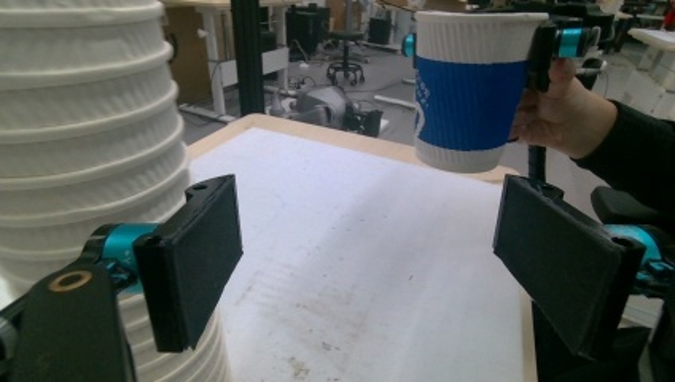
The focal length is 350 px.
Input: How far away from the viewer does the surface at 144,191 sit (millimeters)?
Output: 126 mm.
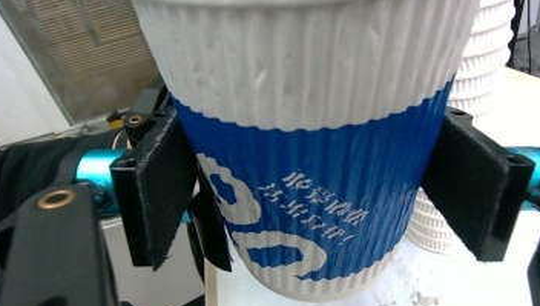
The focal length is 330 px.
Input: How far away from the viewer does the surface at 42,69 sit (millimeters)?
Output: 2275 mm.
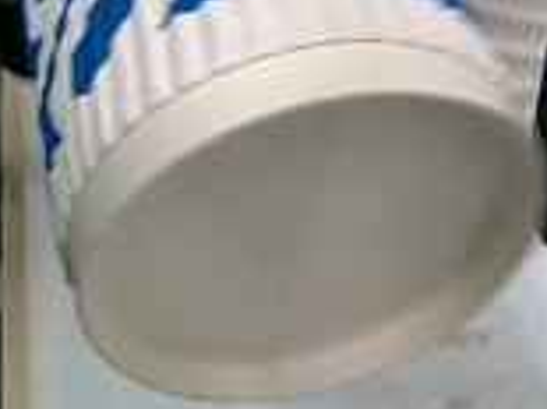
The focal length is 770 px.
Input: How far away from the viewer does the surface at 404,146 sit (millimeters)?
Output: 92 mm.
